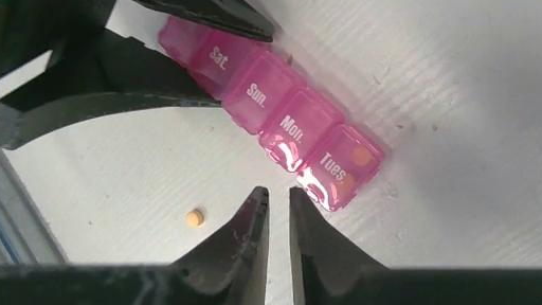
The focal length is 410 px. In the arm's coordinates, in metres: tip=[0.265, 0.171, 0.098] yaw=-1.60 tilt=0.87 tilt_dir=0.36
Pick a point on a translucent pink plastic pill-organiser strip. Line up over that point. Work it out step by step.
Translucent pink plastic pill-organiser strip: at (304, 132)
Where the gripper would land: (329, 173)
Offset right in the image ≈ -0.014 m
Offset up in the image ≈ 0.020 m
Image right, in the arm's axes = (cos(yaw), sin(yaw)) = (cos(-1.60), sin(-1.60)) = (-0.029, -1.000)
Image up, in the arm's axes = (-sin(yaw), cos(yaw)) = (1.000, -0.029)
Move = offset right · image right + offset up · image up = -0.014 · (-0.029, -1.000) + 0.020 · (1.000, -0.029) = (0.020, 0.013) m
Goal = tip + move = (0.265, 0.171) + (0.020, 0.013) = (0.285, 0.184) m
Length of the move = √(0.020² + 0.013²) = 0.024 m
Lined up to begin with (within 0.02 m)? 0.024 ≥ 0.02, so no
